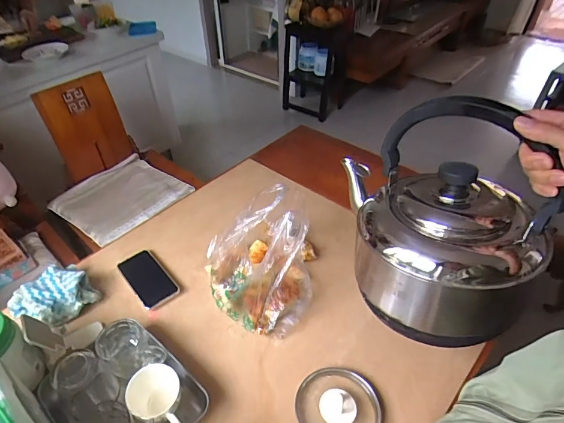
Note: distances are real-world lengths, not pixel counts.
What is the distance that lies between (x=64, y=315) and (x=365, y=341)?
601 mm

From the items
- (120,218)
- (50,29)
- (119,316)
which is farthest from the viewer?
(50,29)

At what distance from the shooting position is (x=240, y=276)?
739 millimetres

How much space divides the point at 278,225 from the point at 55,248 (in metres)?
0.97

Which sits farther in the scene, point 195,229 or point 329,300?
point 195,229

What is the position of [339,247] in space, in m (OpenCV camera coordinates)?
(0.134, 0.086, 0.909)

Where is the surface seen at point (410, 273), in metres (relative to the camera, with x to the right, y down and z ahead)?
(0.166, 0.081, 0.505)

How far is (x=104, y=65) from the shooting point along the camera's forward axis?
2261mm

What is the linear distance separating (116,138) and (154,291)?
1098mm

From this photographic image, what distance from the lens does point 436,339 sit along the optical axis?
0.54m

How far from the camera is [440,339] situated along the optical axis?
537mm

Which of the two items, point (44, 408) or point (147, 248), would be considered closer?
point (44, 408)

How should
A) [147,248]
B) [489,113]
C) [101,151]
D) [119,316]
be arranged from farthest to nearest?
[101,151] > [147,248] > [119,316] > [489,113]

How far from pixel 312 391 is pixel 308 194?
541mm

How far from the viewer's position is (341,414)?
1.985ft

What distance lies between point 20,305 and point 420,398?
2.589ft

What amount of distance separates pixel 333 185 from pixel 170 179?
2.681ft

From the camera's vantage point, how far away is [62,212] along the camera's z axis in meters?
1.44

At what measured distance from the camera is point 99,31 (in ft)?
7.11

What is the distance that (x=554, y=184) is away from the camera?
0.43 m

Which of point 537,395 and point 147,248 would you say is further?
point 147,248

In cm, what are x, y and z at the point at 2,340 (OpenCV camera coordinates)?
(-44.3, 20.5, 57.0)

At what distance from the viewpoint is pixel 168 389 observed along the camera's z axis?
61.0 cm
